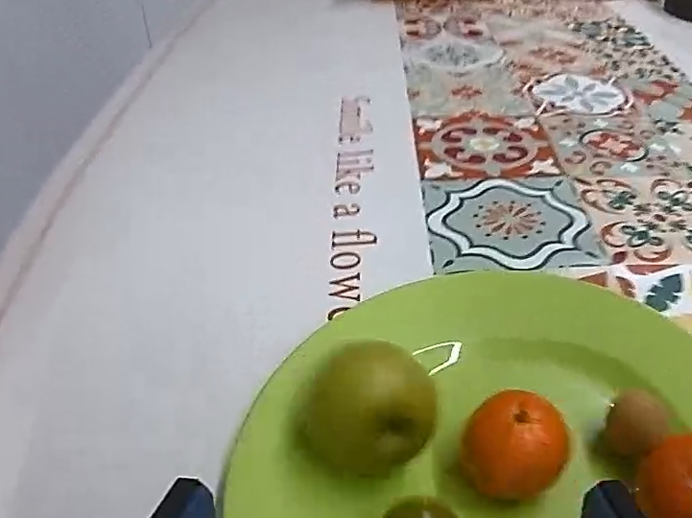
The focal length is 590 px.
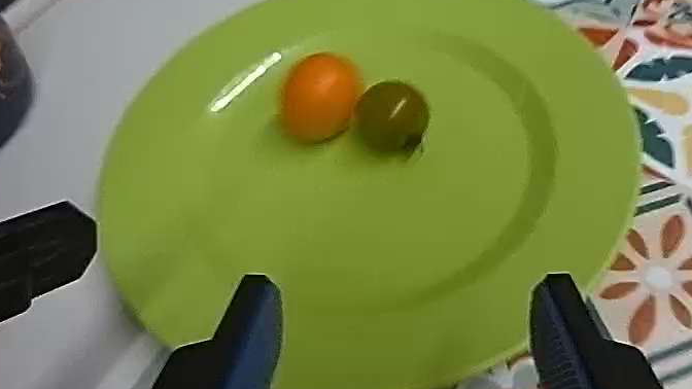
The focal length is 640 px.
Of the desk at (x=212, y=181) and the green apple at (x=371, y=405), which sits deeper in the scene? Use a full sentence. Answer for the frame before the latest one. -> Between the desk at (x=212, y=181) and the green apple at (x=371, y=405), the object deeper in the scene is the desk.
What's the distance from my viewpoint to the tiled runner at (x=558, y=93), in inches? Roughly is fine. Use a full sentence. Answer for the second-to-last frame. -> The depth of the tiled runner at (x=558, y=93) is 19 inches.
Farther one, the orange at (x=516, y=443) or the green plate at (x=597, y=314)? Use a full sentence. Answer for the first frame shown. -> As for the orange at (x=516, y=443) and the green plate at (x=597, y=314), the farther away is the green plate.
